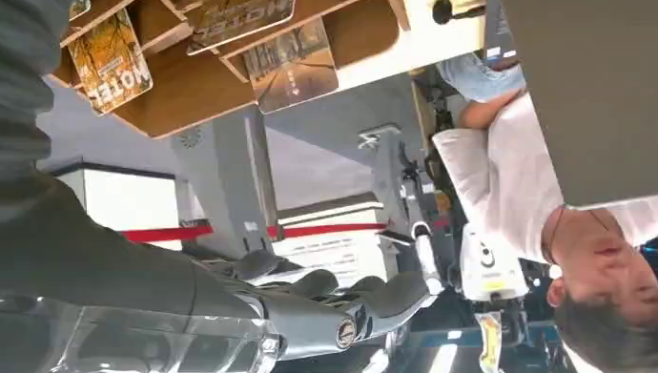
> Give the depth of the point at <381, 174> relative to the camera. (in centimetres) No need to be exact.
Approx. 353 centimetres.
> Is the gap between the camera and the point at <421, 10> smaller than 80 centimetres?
Yes.
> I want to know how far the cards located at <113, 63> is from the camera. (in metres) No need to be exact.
Approx. 0.24 metres.
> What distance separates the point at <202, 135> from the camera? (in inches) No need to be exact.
Approx. 55 inches.
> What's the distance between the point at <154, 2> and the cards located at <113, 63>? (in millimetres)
Approx. 44 millimetres.
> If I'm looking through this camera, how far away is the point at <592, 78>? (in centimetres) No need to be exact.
Approx. 28 centimetres.
